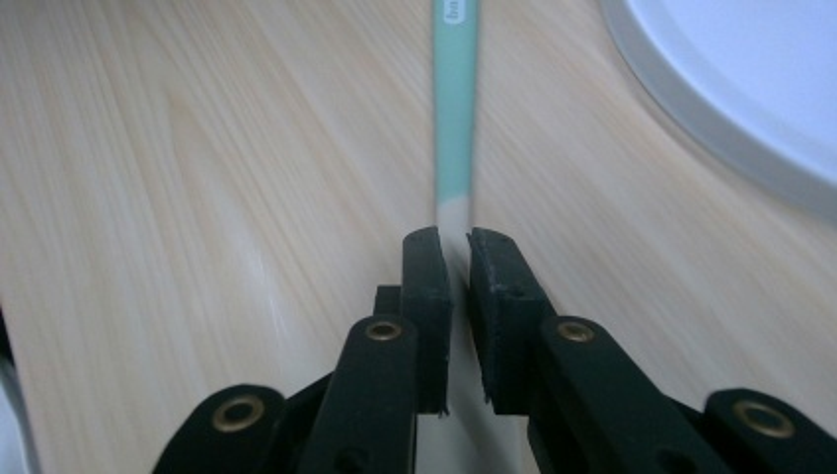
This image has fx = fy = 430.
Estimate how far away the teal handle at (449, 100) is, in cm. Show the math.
Actual size ≈ 1.2 cm
Endpoints: (435, 100), (473, 102)
Apparent size = √((473 - 435)² + (102 - 100)²) = 38 px
Distance from the camera = focal length · actual size / apparent size = 430 · 1.2 / 38 = 13.6 cm
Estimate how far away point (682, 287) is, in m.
0.11
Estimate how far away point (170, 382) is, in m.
0.11
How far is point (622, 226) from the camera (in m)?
0.12
